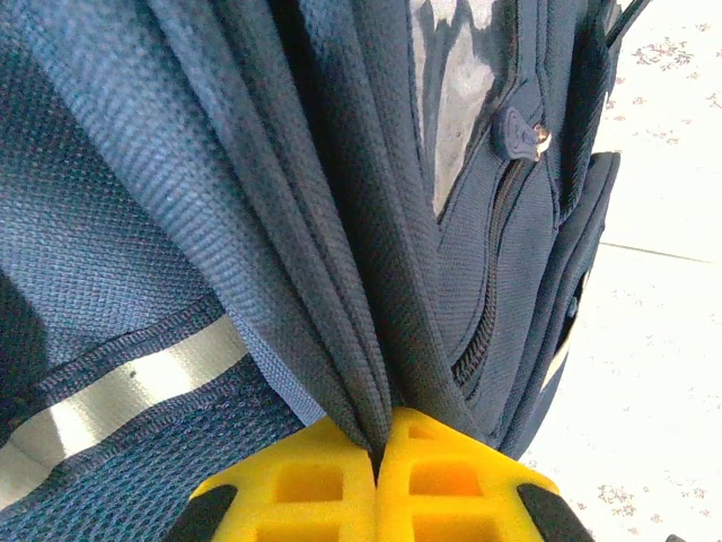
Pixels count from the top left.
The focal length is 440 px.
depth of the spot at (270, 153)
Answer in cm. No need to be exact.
6
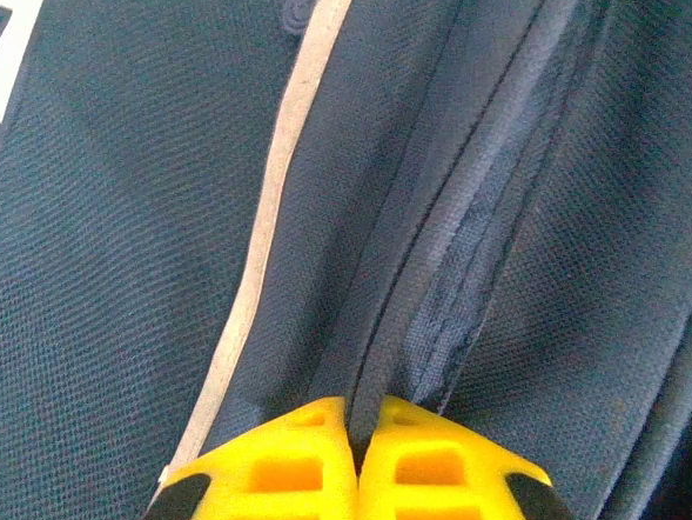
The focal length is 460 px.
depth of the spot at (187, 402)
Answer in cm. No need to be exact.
11
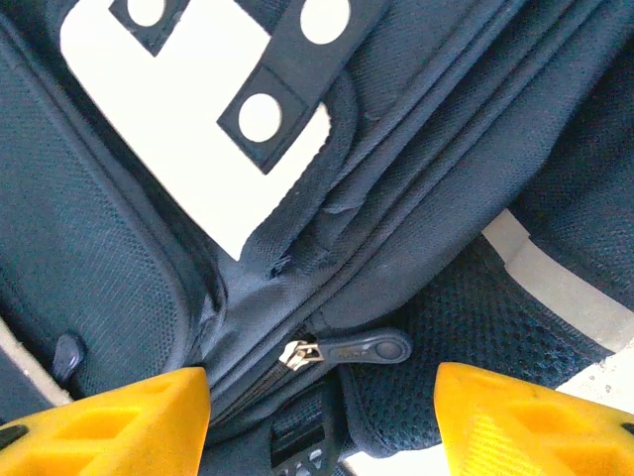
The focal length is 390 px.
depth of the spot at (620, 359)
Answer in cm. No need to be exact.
15
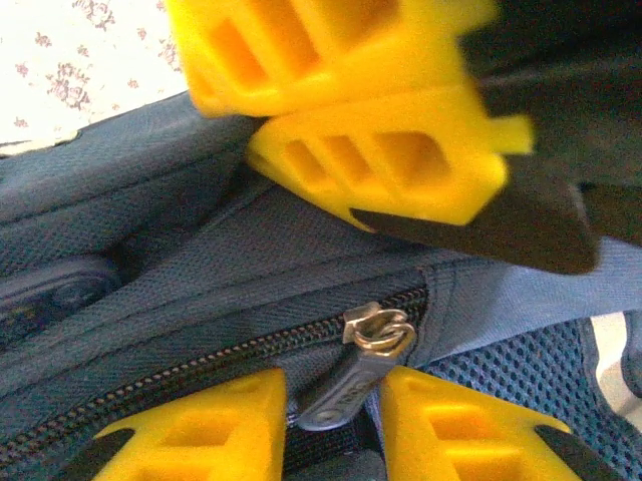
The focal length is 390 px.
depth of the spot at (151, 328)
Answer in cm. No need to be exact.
7
